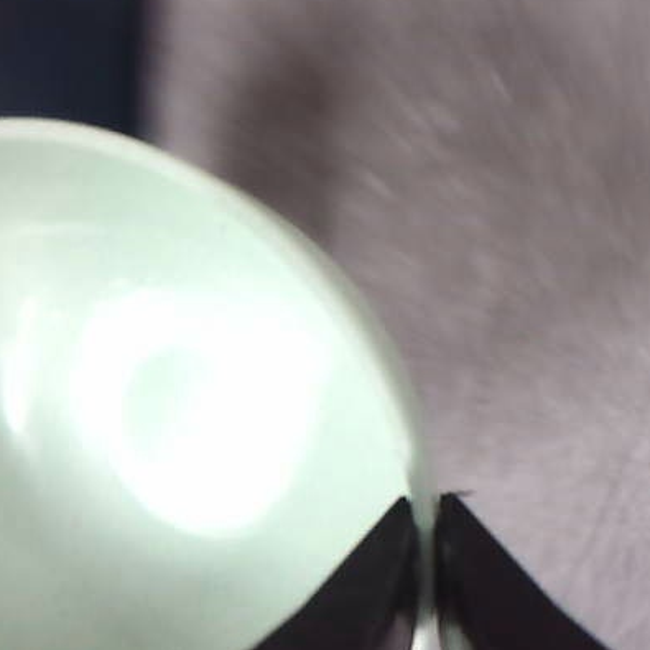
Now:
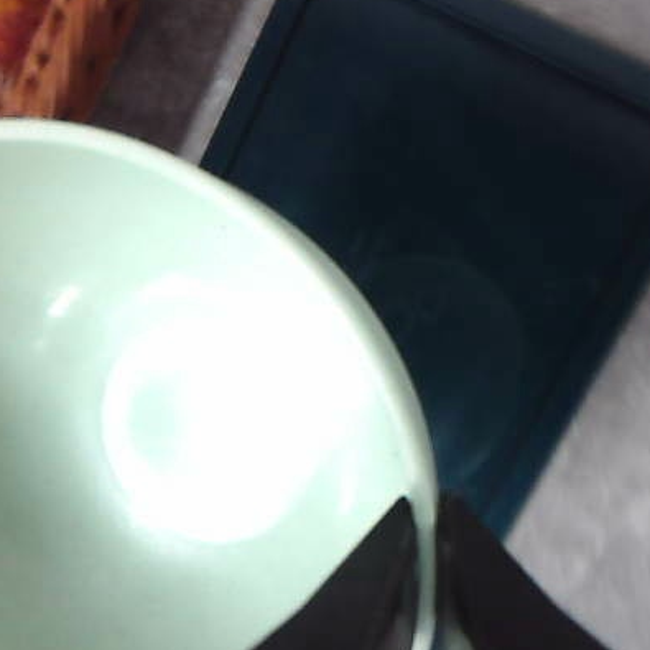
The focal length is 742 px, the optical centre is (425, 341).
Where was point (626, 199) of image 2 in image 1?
[98, 33]
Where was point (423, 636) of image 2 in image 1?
moved
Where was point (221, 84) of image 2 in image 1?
out of view
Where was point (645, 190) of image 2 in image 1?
[111, 15]
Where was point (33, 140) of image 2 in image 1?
moved
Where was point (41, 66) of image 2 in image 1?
out of view
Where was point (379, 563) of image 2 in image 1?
on the gripper
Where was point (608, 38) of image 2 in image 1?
out of view
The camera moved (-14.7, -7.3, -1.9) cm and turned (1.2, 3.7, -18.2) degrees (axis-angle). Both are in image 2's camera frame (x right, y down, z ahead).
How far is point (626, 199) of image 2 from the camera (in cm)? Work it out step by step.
In image 1: (98, 33)
Lens distortion: small
Corrected for the turn = (98, 33) rotated by (-1.2, -3.7, 18.2) degrees = (157, -52)
Parallax in x = 157 - 626 = -469 px
Pixels from centre = 157 - 425 = -268 px
Depth = (focal length * move right - pixels from centre * move ahead) / parallax = (742 * (-14.7) - (-268) * (-1.9)) / (-469) = (-10907.4 - 509.2) / (-469) = -11416.6 / (-469) = 24.3 cm
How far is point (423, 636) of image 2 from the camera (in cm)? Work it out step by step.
In image 1: it moved, so can't triangulate
Estimated depth ~ 11.2 cm
